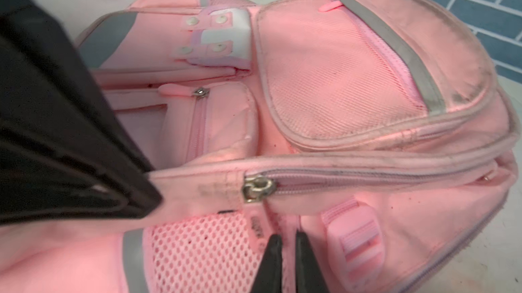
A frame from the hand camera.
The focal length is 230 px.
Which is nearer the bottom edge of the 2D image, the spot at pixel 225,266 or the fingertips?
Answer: The spot at pixel 225,266 is closer to the bottom edge than the fingertips.
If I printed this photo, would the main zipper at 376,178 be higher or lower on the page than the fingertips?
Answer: In the photo, the main zipper at 376,178 appears higher than the fingertips.
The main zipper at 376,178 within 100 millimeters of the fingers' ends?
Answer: yes
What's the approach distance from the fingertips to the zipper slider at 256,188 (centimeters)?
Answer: Still 1.2 centimeters.
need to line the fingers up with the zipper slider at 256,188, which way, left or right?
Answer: For the zipper slider at 256,188, it's left.
